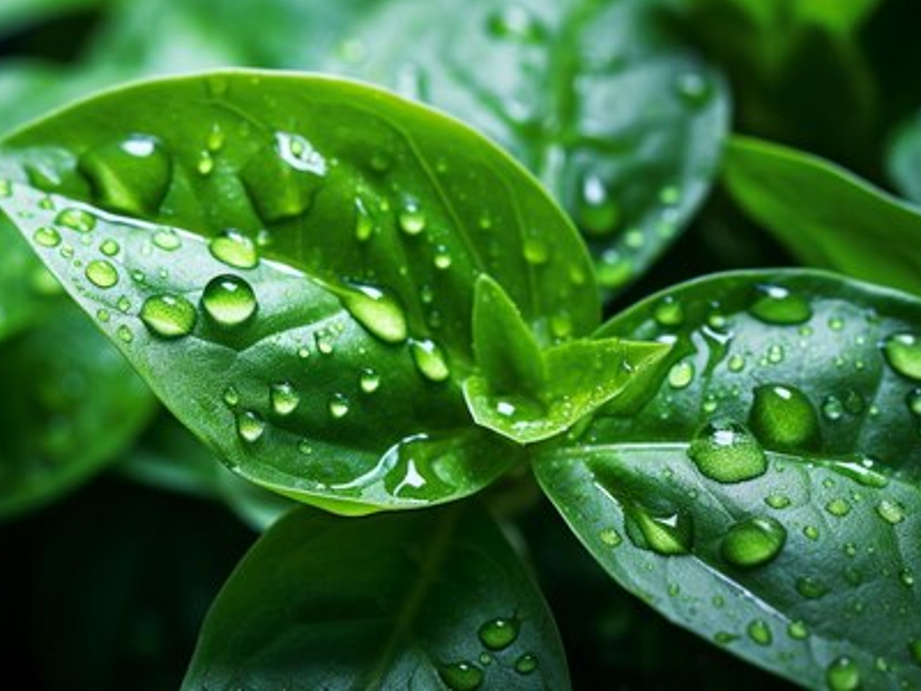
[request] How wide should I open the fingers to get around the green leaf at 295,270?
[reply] roughly 0.025 metres
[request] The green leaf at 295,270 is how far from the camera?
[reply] roughly 0.138 metres
